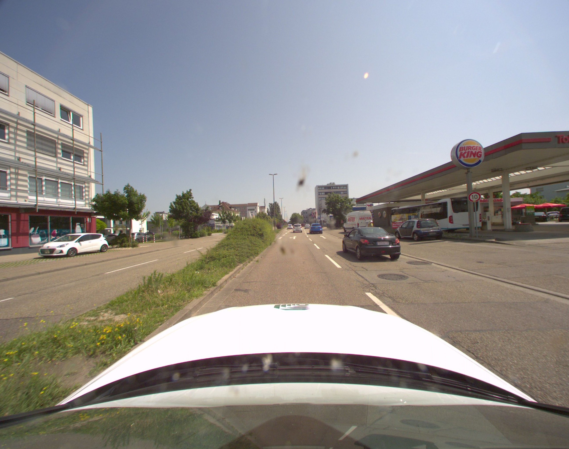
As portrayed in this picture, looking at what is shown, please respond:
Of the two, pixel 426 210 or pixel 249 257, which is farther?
pixel 426 210

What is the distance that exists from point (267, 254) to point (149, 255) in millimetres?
8857

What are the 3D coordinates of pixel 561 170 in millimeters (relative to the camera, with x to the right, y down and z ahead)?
(25037, -4737, 19508)

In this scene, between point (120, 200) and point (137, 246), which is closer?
point (120, 200)

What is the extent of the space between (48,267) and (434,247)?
1907 cm

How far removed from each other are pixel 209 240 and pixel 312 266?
2346cm

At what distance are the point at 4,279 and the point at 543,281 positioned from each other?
16.8 m

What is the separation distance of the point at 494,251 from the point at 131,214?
81.5 feet

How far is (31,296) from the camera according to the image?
5467mm

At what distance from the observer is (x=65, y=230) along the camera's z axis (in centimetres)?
1879

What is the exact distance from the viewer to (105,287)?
233 inches

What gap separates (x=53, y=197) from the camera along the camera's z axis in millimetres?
17958

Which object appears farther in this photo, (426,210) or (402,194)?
(402,194)

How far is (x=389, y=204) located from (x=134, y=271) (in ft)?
133

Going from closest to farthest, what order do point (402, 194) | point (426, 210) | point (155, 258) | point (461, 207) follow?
point (155, 258) → point (461, 207) → point (426, 210) → point (402, 194)

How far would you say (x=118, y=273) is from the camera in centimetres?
792

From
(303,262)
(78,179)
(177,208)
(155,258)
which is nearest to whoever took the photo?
(303,262)

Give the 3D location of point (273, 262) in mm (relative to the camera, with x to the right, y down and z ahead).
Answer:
(-586, 1552, 8496)

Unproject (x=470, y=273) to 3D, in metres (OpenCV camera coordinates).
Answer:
(5.17, 1.42, 6.06)

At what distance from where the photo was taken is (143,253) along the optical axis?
15392mm

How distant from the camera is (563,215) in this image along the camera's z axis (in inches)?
1061

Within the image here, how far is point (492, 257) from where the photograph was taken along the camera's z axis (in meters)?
7.61

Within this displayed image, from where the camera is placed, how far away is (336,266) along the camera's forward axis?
7562mm
